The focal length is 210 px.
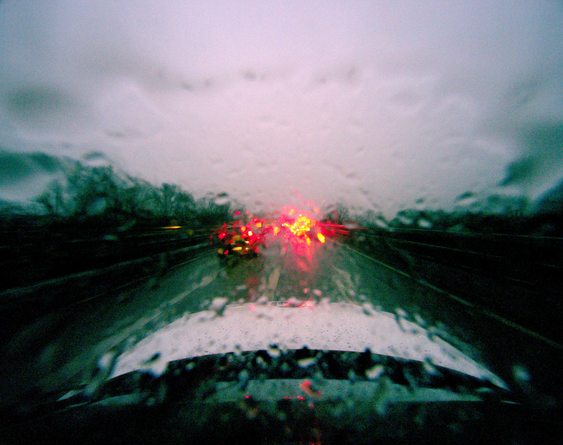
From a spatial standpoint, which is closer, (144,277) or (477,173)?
(477,173)

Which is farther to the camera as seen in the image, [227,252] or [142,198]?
[142,198]

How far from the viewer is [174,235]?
31.4 feet

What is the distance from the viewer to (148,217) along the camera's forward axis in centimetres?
3248

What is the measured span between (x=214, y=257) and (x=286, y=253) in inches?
146

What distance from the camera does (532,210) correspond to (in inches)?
440

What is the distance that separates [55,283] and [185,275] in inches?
110

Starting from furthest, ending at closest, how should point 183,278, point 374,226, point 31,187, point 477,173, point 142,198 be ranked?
1. point 31,187
2. point 142,198
3. point 374,226
4. point 183,278
5. point 477,173

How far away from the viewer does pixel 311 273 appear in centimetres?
622

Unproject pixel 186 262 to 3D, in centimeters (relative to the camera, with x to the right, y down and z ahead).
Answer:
(-398, 162, 843)

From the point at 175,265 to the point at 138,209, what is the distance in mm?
27546

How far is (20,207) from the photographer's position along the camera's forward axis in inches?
1272

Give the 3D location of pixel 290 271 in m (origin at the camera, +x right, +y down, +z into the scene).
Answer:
(0.16, 1.60, 6.82)

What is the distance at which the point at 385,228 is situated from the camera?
965 centimetres

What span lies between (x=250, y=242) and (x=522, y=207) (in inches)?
577

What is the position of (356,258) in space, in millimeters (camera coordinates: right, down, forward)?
(2911, 1517, 8594)

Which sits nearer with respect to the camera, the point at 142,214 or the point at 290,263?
the point at 290,263

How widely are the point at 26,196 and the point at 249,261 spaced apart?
45399mm

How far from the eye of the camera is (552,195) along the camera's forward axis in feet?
37.7

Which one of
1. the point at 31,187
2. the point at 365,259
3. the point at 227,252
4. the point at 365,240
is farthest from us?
the point at 31,187

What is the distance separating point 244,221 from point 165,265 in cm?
316

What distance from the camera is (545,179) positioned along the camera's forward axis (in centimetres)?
1246

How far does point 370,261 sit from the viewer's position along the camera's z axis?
26.5ft
